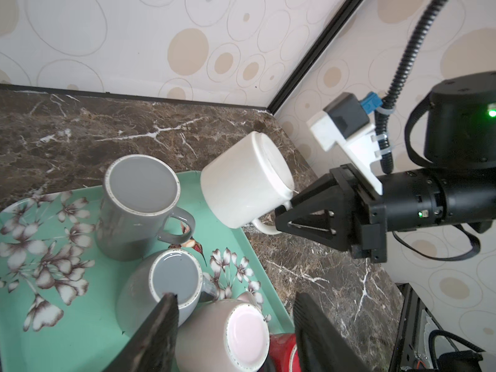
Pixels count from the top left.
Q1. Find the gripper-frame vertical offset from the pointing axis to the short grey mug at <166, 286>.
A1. Down by 3.0 inches

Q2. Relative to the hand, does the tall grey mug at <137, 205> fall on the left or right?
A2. Left

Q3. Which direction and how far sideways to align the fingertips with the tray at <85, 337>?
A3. Left by 6.2 inches

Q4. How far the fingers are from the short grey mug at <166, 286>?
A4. 4.7 inches

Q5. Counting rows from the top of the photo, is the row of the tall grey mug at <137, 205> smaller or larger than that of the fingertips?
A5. Smaller

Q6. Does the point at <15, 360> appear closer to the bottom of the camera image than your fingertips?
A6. Yes

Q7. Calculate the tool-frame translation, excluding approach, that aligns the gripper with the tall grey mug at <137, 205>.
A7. Left by 3.8 inches, down by 0.8 inches

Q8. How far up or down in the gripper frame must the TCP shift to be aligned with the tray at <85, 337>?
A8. Down by 5.7 inches

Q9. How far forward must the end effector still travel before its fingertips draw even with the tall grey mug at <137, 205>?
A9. 4.4 inches

